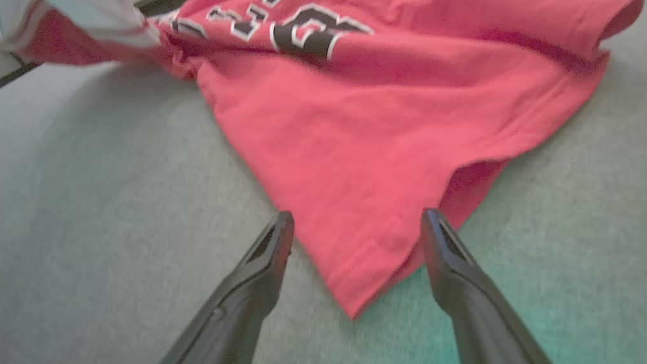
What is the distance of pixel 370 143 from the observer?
0.166m

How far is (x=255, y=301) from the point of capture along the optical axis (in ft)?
0.257

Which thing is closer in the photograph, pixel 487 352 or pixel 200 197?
pixel 487 352

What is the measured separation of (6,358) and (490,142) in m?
0.253

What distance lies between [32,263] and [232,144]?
0.437 feet

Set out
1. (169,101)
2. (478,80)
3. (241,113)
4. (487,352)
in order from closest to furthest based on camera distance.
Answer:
(487,352), (478,80), (241,113), (169,101)

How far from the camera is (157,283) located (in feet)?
0.511

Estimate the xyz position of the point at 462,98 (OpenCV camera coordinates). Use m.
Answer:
(0.079, -0.048, 0.174)

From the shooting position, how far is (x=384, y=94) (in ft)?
0.604

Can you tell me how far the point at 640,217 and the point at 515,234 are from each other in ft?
0.172

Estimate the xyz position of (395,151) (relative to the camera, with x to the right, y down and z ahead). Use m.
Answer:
(0.037, -0.016, 0.159)

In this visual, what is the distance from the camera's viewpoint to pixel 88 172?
9.17 inches

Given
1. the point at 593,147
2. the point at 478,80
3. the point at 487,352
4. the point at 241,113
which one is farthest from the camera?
the point at 241,113

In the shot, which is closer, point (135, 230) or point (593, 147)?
point (593, 147)

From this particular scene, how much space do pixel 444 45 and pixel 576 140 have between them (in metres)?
0.091

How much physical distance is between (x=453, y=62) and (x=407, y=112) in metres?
0.045

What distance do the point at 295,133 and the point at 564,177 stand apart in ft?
0.448

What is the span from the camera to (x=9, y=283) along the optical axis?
183 mm

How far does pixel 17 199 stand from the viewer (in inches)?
9.25

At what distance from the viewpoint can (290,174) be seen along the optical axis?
0.163m

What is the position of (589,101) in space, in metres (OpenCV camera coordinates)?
(0.154, -0.047, 0.167)

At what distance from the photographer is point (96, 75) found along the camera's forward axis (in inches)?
14.40

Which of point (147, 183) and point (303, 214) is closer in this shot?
point (303, 214)
